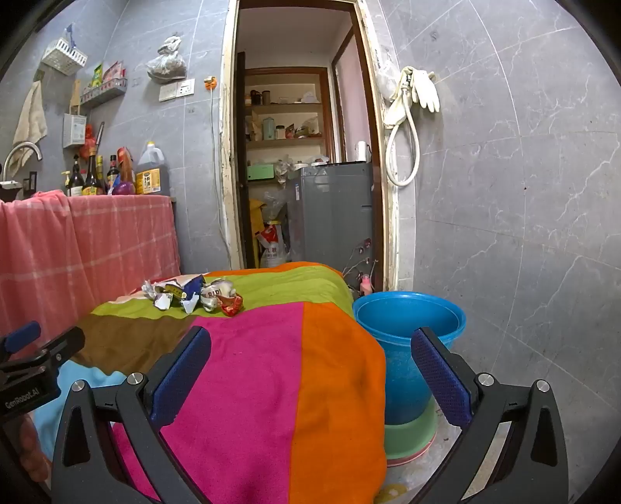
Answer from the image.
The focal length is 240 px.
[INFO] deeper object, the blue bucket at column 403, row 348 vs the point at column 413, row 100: The point at column 413, row 100
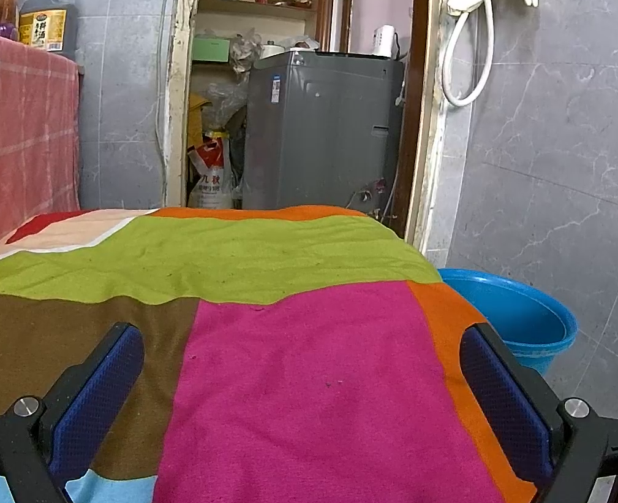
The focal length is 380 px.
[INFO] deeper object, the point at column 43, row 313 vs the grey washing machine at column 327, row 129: The grey washing machine at column 327, row 129
